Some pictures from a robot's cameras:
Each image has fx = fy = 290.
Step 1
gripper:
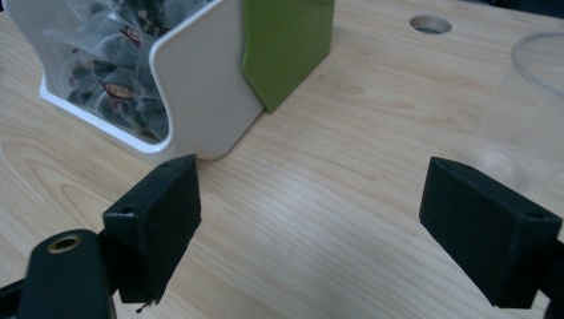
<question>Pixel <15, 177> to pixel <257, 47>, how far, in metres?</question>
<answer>approx. 0.222 metres</answer>
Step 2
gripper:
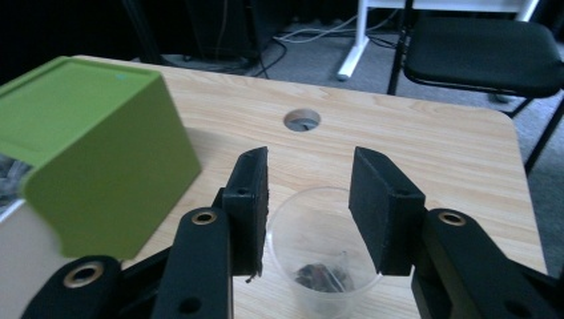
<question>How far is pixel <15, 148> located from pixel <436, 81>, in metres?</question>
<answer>approx. 0.839 metres</answer>
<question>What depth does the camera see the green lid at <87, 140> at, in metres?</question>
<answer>approx. 0.200 metres</answer>
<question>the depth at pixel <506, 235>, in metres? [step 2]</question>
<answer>approx. 0.251 metres</answer>
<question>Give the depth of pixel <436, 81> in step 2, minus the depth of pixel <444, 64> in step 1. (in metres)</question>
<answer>0.447 metres</answer>
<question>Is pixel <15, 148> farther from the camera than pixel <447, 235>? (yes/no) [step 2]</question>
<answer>yes</answer>
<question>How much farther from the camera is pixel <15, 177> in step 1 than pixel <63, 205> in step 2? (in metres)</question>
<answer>0.037 metres</answer>
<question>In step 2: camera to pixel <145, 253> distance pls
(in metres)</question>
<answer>approx. 0.271 metres</answer>
